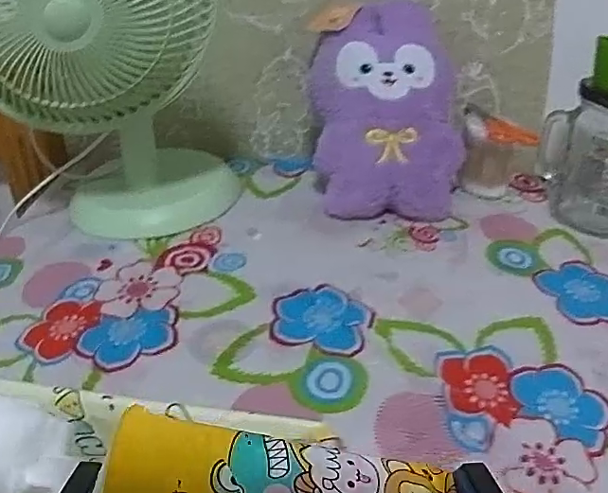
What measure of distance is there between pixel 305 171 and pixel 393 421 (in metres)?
0.361

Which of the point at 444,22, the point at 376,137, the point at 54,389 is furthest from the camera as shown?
the point at 444,22

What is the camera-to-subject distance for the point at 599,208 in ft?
1.660

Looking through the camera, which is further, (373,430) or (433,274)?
(433,274)

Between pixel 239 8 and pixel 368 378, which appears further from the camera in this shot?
pixel 239 8

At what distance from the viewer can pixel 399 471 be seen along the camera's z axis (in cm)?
10.2

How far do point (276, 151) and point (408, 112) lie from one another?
0.202 metres

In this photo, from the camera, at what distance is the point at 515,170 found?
592 mm

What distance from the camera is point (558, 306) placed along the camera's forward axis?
0.426 metres

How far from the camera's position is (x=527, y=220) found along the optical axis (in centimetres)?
54.4

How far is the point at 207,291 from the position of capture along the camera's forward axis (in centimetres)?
44.4

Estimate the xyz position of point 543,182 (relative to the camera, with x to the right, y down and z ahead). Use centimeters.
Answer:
(27.3, -7.9, 62.8)

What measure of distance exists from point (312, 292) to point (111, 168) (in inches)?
11.44

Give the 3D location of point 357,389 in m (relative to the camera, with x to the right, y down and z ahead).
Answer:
(0.034, 0.088, 0.353)

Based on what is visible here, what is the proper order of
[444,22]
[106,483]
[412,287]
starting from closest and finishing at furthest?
1. [106,483]
2. [412,287]
3. [444,22]

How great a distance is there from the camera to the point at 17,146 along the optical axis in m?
0.632

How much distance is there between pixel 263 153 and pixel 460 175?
22.6cm

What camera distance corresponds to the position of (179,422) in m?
0.091

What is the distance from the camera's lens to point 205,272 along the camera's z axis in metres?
0.468

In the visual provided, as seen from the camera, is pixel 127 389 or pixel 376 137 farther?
pixel 376 137

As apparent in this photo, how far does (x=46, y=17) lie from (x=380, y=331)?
328mm

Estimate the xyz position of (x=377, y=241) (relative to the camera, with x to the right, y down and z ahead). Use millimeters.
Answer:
(64, -5, 507)

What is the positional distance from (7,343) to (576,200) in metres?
0.511
